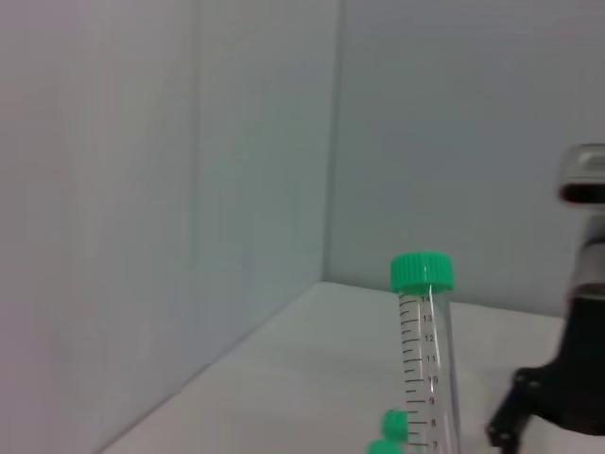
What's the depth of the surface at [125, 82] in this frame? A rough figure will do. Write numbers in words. forty-six centimetres
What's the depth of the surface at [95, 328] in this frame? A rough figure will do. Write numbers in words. forty-eight centimetres
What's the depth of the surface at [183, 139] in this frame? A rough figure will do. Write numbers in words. fifty-five centimetres
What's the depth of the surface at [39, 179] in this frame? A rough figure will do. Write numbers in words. forty centimetres
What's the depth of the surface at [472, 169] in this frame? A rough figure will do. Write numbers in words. eighty-four centimetres
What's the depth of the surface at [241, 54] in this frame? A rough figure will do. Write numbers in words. sixty-one centimetres
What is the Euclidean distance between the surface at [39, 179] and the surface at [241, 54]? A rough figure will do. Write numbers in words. twenty-nine centimetres
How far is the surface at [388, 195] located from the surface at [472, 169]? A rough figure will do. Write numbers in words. thirteen centimetres
